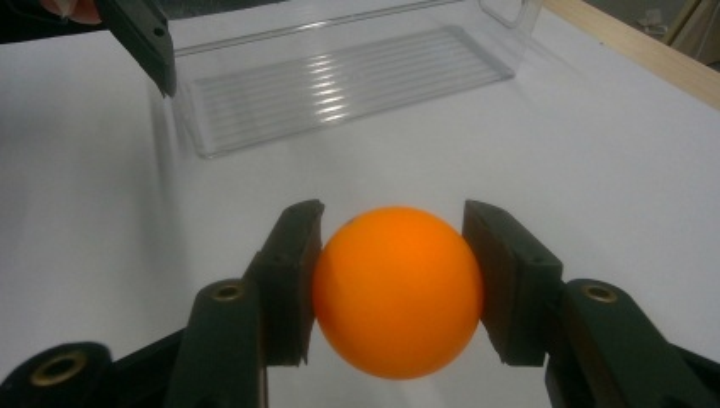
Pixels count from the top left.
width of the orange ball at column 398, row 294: 0.033 m
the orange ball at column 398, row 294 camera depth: 0.062 m
